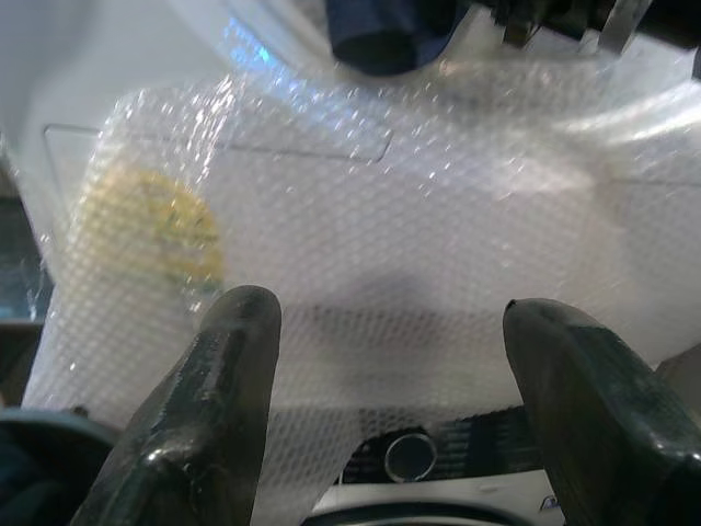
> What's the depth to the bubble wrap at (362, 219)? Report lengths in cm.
26.1
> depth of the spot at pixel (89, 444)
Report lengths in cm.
25.9
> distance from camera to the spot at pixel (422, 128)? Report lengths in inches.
10.0
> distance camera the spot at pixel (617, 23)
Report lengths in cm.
16.3
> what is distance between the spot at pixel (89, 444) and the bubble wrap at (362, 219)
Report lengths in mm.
206
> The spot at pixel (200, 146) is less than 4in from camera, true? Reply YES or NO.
NO
